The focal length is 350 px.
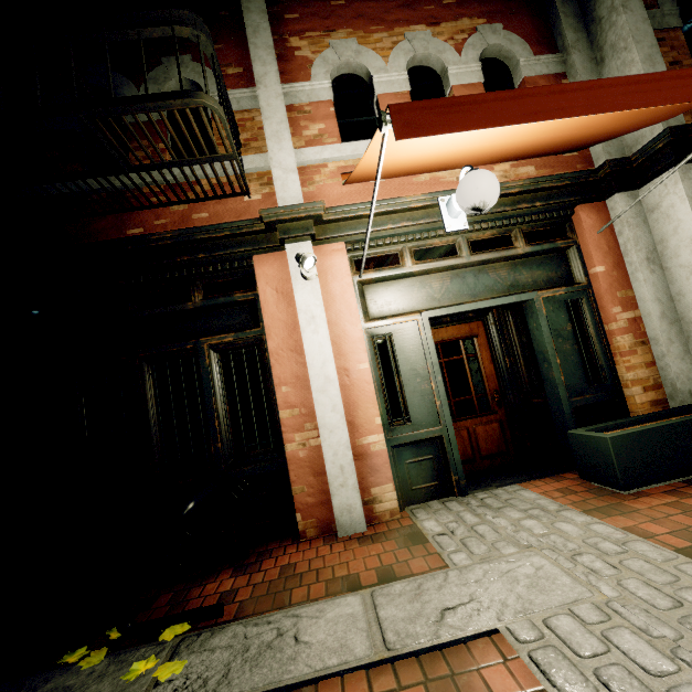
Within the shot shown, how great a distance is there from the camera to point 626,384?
13.7 ft

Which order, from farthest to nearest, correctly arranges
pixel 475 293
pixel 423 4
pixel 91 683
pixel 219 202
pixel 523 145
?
pixel 423 4 → pixel 475 293 → pixel 219 202 → pixel 523 145 → pixel 91 683

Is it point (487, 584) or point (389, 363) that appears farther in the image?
point (389, 363)

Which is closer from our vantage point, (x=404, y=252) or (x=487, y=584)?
(x=487, y=584)

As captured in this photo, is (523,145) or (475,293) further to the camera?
(475,293)

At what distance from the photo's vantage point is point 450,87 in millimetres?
4560

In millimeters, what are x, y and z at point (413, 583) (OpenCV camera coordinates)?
(456, 1613, 2392)

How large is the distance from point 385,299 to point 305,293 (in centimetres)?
101

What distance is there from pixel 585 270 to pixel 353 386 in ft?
10.7

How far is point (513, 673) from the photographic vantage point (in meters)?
1.58

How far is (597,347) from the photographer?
4.34 m

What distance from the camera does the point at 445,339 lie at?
5.30m

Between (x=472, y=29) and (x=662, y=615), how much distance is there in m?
6.21

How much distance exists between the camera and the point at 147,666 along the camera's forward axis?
204cm

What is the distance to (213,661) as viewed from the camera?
6.53 feet

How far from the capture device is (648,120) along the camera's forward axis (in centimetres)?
332

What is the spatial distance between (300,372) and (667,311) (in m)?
4.26

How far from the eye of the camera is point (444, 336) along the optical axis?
5.34 meters

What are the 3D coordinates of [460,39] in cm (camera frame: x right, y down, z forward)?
(149, -399, 464)

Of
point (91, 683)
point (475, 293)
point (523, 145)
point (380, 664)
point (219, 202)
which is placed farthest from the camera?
point (475, 293)

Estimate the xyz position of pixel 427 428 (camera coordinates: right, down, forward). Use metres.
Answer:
(0.92, 0.94, 4.00)

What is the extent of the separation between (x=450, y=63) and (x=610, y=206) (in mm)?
2707

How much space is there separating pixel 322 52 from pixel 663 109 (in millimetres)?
3697
